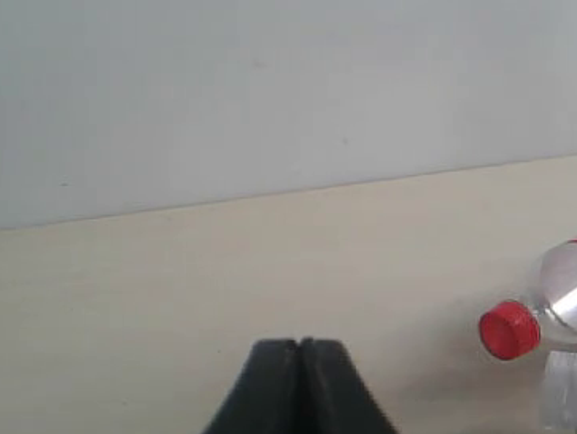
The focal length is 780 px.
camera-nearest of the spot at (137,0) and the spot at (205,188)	spot at (137,0)
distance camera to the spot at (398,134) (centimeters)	72.2
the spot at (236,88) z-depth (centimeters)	66.5
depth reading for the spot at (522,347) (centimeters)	43.7
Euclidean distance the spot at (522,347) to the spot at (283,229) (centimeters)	26.7
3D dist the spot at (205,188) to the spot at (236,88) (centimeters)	9.8
